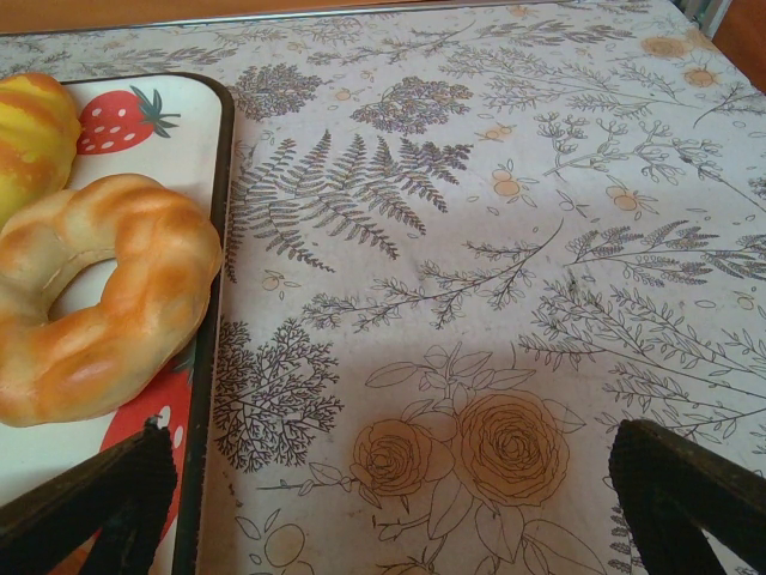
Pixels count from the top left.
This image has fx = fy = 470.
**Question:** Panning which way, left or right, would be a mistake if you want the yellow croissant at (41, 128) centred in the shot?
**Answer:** Right.

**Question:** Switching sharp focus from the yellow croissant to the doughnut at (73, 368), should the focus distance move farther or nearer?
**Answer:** Nearer.

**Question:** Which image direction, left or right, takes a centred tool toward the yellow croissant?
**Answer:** Left.

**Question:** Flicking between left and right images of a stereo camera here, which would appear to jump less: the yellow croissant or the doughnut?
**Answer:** The yellow croissant.

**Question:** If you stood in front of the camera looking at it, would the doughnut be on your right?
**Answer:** Yes.

